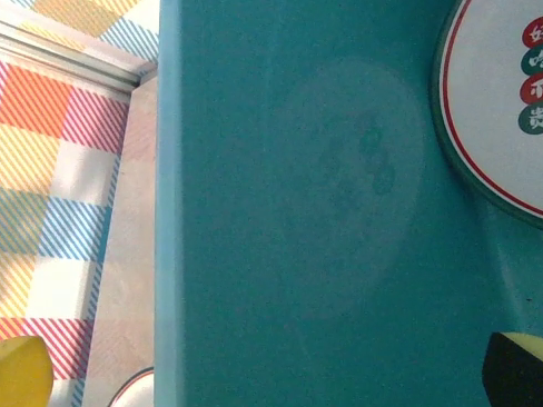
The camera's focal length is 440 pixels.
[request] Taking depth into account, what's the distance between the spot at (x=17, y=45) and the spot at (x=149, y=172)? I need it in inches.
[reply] roughly 10.7 in
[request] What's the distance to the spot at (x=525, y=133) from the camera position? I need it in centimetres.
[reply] The depth is 19.9 cm.
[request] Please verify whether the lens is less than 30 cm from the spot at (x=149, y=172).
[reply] No
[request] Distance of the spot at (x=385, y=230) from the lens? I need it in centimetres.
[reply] Roughly 17.6 cm.
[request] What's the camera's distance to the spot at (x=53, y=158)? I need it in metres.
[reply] Somewhere near 0.638 m.
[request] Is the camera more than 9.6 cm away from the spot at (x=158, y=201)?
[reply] Yes
